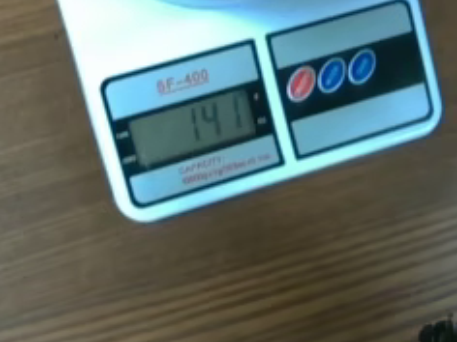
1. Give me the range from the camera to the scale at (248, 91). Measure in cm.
27cm
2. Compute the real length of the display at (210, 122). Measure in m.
0.05m
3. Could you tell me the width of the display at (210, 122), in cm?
2cm
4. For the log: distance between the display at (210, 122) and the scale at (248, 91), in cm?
2cm
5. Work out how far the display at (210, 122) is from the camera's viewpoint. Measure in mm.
264mm
